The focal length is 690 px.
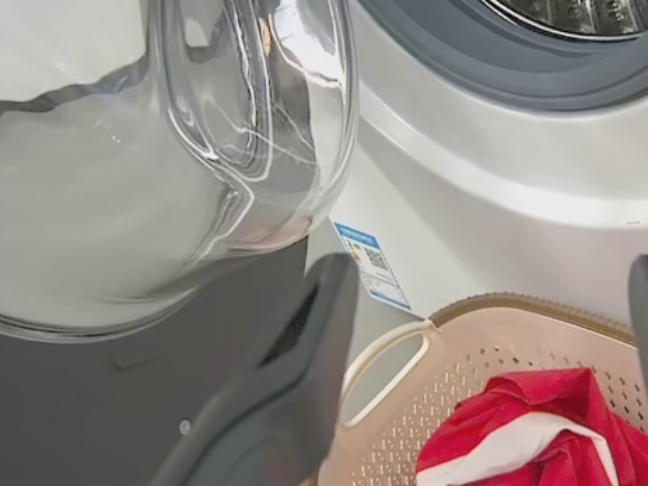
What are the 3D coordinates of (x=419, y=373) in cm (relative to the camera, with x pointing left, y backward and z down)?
(-7.9, -57.2, 10.9)

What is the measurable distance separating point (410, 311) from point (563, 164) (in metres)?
0.336

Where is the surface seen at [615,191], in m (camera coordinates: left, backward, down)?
(-0.194, -0.433, -0.034)

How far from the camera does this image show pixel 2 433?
0.284 meters

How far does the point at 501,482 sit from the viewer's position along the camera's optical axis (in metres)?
0.447

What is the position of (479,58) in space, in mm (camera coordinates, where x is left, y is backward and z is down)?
(-108, -468, -130)

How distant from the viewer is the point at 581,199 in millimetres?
459

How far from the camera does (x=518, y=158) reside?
1.603 ft

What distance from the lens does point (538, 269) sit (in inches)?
20.70

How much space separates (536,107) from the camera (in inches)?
17.41

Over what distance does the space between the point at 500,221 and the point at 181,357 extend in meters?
0.262

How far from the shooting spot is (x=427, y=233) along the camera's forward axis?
2.031ft

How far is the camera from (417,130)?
21.80 inches

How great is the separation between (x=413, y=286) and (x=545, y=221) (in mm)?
252

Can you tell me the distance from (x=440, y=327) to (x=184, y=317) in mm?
257

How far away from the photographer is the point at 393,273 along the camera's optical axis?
72.7 cm
